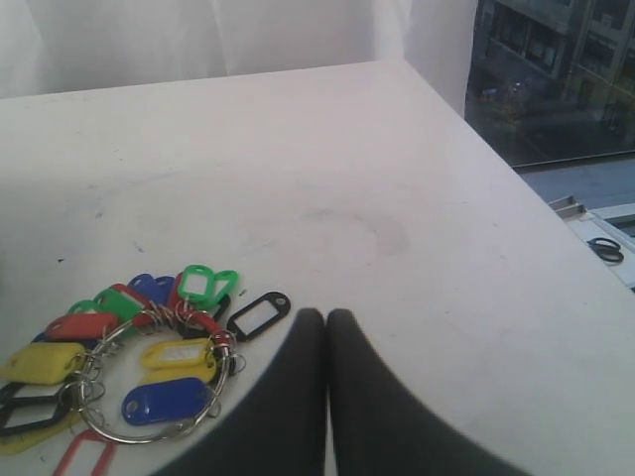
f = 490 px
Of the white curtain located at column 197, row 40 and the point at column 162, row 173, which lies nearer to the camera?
The point at column 162, row 173, it seems.
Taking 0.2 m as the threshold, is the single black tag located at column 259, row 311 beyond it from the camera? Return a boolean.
true
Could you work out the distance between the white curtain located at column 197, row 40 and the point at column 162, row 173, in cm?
Just about 31.9 cm.
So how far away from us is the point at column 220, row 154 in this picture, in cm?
The depth is 52.2 cm.
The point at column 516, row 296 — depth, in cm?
Roughly 33.9 cm from the viewpoint.
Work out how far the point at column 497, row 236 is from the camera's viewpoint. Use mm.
It's 392 mm away.
